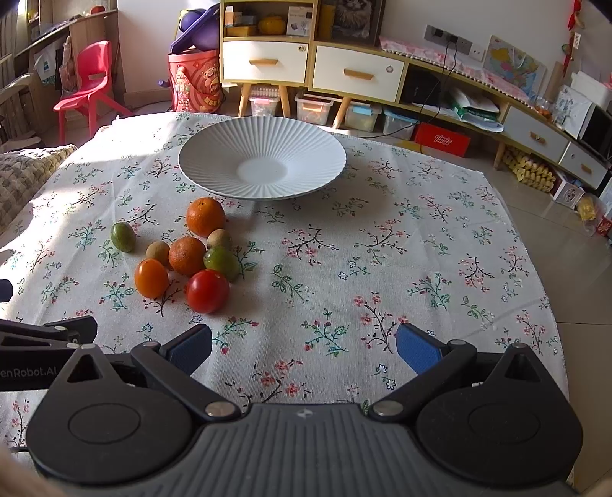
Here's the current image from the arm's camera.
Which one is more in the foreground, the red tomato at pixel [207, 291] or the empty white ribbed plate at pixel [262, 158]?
the red tomato

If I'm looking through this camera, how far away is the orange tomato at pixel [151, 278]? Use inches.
8.7 in

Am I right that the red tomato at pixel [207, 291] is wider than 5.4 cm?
no

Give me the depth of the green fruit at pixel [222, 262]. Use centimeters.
24.1 cm

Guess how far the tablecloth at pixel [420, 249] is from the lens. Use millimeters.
311 mm

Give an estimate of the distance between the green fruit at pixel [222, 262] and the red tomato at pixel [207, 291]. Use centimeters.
3.5 cm

